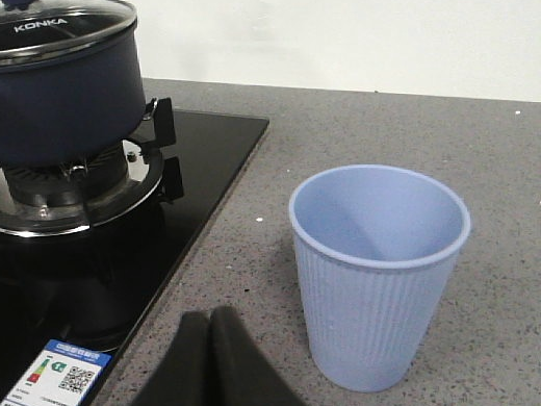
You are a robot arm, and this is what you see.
Would a gripper starting at the left edge of the image have more or less risk of hitting the pale blue ribbed cup than one at the right edge?
=> less
If this photo were flipped horizontally, which side would the pale blue ribbed cup be on, right or left?
=> left
